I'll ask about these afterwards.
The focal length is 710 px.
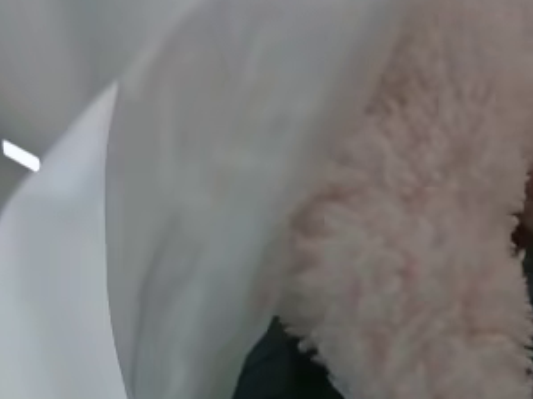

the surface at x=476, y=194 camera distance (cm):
6.5
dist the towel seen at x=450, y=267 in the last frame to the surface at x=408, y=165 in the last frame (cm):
1.0
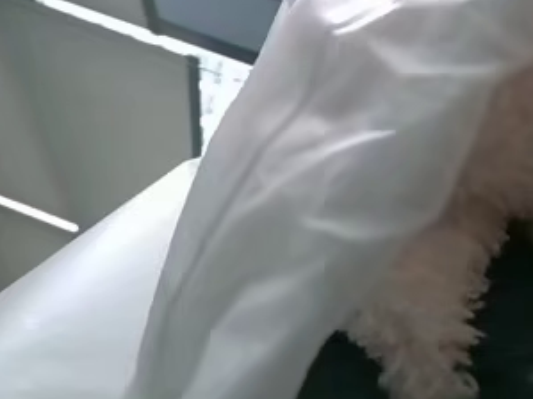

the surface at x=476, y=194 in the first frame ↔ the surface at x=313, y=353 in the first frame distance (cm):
2.1
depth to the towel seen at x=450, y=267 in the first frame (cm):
6.0
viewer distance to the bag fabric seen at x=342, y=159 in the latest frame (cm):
6.6
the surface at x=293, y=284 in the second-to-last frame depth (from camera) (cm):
6.2
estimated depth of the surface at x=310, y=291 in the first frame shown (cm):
6.1
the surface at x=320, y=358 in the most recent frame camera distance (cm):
6.9
